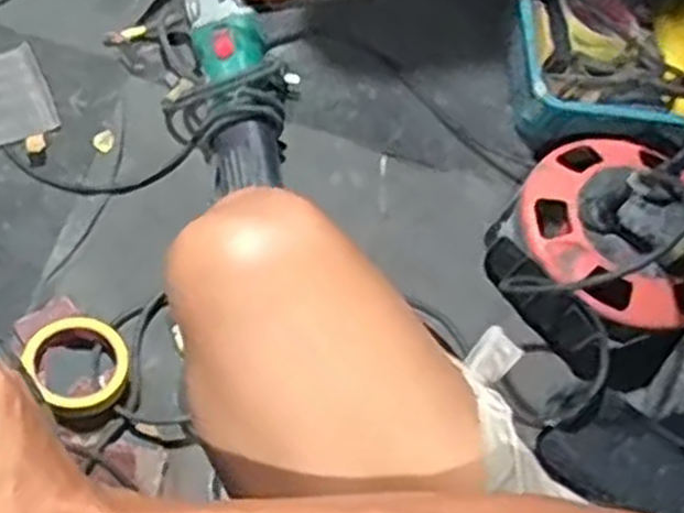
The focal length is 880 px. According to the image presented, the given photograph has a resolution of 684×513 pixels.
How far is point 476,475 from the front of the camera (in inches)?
16.70

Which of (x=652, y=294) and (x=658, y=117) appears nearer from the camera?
(x=652, y=294)

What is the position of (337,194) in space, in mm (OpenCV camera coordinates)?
(-9, -65, 934)

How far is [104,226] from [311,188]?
219mm

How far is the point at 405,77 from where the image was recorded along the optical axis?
1.009m

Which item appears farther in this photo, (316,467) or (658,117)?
(658,117)

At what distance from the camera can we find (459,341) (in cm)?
87.8

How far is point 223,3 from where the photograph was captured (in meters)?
0.915

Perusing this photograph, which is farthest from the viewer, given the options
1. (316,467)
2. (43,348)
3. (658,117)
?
(658,117)

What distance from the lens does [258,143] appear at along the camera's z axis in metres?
0.892

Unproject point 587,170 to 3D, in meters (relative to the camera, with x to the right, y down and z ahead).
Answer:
(0.225, -0.082, 0.898)

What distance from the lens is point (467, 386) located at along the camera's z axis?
0.460 meters

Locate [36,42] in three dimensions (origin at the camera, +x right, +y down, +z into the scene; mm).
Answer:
(-349, -247, 959)

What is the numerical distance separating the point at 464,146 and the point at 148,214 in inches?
14.16

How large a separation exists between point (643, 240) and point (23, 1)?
2.323ft

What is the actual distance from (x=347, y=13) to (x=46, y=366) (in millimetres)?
556

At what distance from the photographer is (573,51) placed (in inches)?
39.83

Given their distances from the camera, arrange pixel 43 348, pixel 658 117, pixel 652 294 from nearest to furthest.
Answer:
pixel 43 348 → pixel 652 294 → pixel 658 117

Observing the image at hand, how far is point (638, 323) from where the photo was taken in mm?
863

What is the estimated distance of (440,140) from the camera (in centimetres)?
101.6

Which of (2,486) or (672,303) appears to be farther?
(672,303)

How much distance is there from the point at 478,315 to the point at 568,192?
14.4 centimetres

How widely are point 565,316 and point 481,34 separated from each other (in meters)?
0.443
